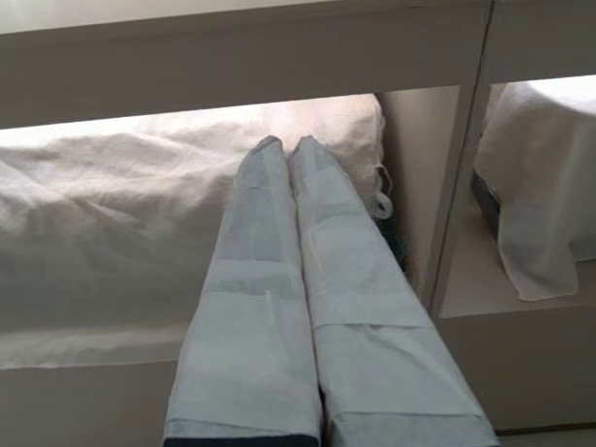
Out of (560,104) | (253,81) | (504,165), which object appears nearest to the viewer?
(253,81)

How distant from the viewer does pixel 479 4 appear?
0.555 meters

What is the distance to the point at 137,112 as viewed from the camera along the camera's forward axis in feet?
1.933

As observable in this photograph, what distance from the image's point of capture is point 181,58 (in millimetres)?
547

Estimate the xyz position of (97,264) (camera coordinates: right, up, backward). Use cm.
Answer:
(-28.0, -5.7, -85.2)

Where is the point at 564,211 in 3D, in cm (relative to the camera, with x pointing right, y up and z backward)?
(35.5, 1.8, -89.0)

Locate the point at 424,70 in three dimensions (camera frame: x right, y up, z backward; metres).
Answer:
(0.115, 0.144, -0.597)

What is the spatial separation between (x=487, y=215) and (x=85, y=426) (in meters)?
0.724

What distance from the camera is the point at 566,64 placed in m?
0.611

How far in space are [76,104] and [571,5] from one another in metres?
0.448

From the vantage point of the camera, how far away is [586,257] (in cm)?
95.9

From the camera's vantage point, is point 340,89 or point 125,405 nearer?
point 340,89

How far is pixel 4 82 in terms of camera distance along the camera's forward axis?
538 millimetres

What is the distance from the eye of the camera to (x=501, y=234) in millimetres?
964

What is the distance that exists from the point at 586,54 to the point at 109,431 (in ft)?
2.849

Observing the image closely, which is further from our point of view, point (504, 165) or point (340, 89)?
point (504, 165)

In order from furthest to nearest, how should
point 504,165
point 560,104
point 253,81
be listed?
point 504,165 → point 560,104 → point 253,81

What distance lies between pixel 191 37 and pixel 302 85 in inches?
4.53

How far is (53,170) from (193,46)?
0.401 metres

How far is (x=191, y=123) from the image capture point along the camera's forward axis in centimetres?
87.3

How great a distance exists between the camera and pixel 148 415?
3.267ft

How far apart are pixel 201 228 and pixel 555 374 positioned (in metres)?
0.625

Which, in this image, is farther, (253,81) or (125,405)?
(125,405)
